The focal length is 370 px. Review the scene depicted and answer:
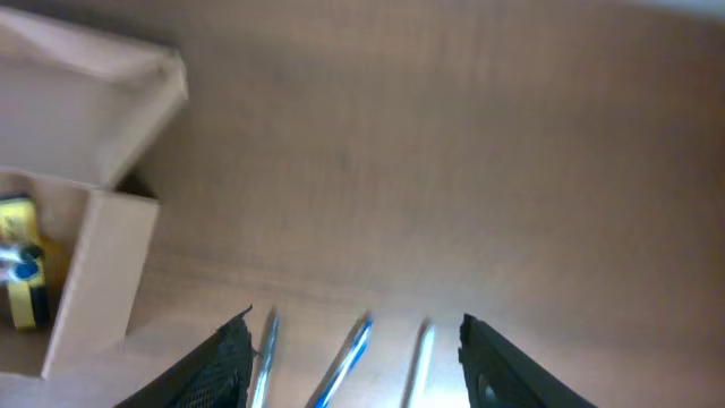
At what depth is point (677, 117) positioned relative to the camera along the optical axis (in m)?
0.422

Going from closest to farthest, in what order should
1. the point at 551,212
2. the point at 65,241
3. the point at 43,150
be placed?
the point at 43,150 < the point at 65,241 < the point at 551,212

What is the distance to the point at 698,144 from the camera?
0.422m

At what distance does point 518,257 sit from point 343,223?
7.49 inches

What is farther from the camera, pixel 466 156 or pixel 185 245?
pixel 466 156

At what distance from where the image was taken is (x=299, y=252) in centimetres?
36.9

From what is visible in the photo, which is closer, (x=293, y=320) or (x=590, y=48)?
(x=293, y=320)

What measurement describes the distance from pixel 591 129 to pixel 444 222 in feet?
0.662

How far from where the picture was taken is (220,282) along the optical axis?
36.0 cm

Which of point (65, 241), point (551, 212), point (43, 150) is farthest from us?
point (551, 212)

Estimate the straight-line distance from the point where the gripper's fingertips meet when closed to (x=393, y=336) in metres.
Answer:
0.298

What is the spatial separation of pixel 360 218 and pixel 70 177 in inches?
9.44

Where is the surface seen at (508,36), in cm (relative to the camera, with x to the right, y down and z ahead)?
(16.6, -18.5, 40.7)

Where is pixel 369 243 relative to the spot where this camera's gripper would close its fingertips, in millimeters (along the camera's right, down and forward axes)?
(11, 7, 282)

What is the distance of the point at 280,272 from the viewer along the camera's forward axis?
36.6cm

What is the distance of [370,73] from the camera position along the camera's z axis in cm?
38.8

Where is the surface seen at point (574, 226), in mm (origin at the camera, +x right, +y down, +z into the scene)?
(237, 26, 401)

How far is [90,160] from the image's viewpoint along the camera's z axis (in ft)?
0.871

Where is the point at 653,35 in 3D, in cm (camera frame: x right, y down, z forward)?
(34.3, -19.5, 42.5)

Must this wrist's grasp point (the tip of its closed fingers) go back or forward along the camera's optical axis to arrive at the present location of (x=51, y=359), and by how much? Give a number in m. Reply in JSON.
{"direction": "forward", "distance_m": 0.153}

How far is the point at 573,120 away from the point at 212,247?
1.347ft

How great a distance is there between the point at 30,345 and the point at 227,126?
24.3 cm

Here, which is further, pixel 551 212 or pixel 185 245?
pixel 551 212

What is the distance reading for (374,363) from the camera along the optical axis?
1.213 ft

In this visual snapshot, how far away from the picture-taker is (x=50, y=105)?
0.989 ft

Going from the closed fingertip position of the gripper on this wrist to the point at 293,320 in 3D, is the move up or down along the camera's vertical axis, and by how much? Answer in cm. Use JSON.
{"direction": "down", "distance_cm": 8.2}

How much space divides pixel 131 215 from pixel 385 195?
23.1 cm
